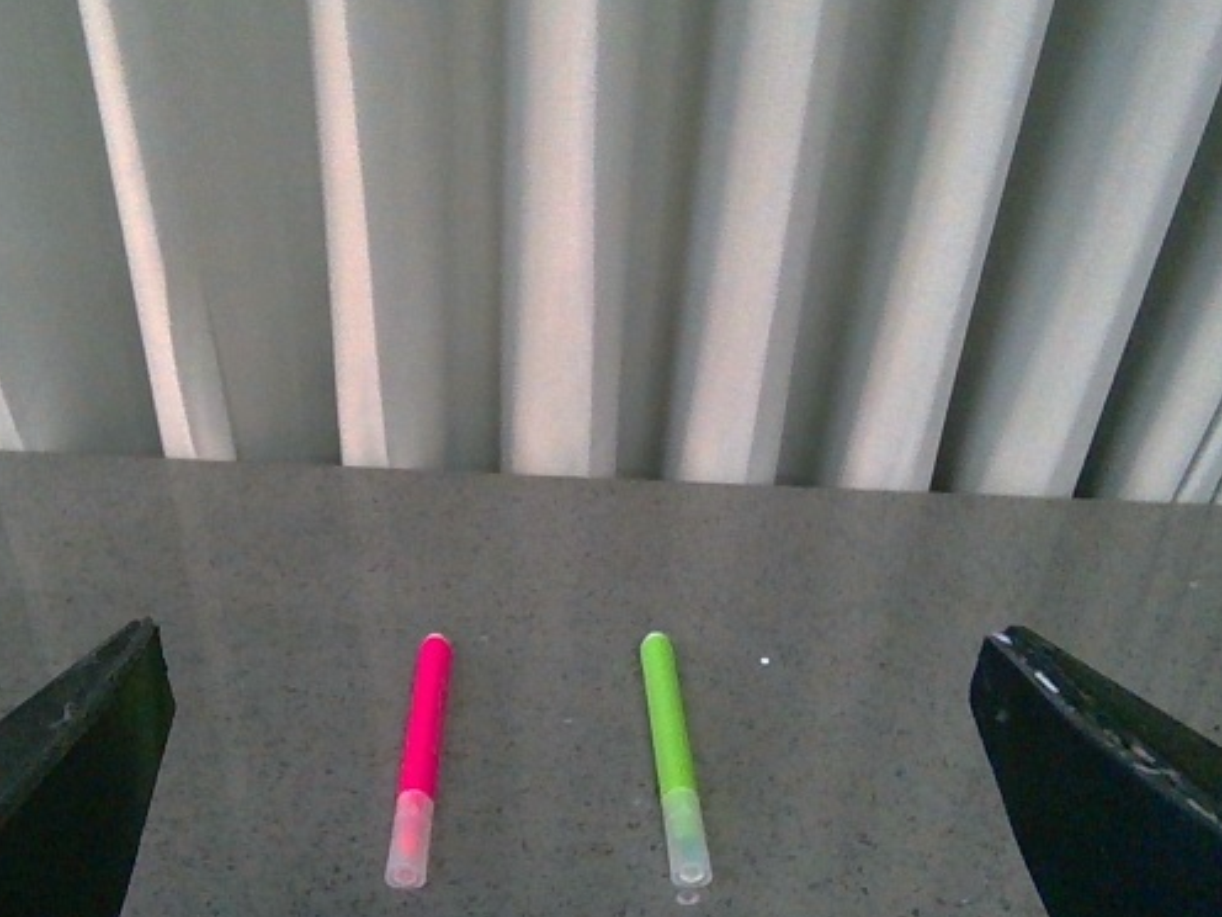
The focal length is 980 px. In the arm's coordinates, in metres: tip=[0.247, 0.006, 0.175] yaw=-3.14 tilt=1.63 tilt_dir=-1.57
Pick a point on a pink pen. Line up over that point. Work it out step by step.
Pink pen: pixel (432, 679)
Spot straight below the gripper: below the picture
Offset right in the picture ≈ -0.036 m
Offset up in the picture ≈ 0.283 m
Picture right, in the arm's axes = (cos(yaw), sin(yaw)) = (cos(-3.14), sin(-3.14)) = (-1.000, -0.002)
Picture up, in the arm's axes = (-sin(yaw), cos(yaw)) = (0.002, -1.000)
Move = offset right × picture right + offset up × picture up = -0.036 × (-1.000, -0.002) + 0.283 × (0.002, -1.000) = (0.037, -0.283) m
Goal = tip + move = (0.247, 0.006) + (0.037, -0.283) = (0.284, -0.277) m
Length of the move = √(0.037² + (-0.283)²) = 0.285 m
Lined up already (within 0.02 m)? 0.285 ≥ 0.02, so no
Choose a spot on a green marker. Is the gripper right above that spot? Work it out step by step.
Green marker: pixel (666, 718)
Spot straight below the gripper: below the picture
Offset right in the picture ≈ 0.071 m
Offset up in the picture ≈ 0.258 m
Picture right, in the arm's axes = (cos(yaw), sin(yaw)) = (cos(-3.14), sin(-3.14)) = (-1.000, -0.002)
Picture up, in the arm's axes = (-sin(yaw), cos(yaw)) = (0.002, -1.000)
Move = offset right × picture right + offset up × picture up = 0.071 × (-1.000, -0.002) + 0.258 × (0.002, -1.000) = (-0.070, -0.258) m
Goal = tip + move = (0.247, 0.006) + (-0.070, -0.258) = (0.177, -0.252) m
Length of the move = √((-0.070)² + (-0.258)²) = 0.267 m
Lined up (within 0.02 m)? 0.267 ≥ 0.02, so no
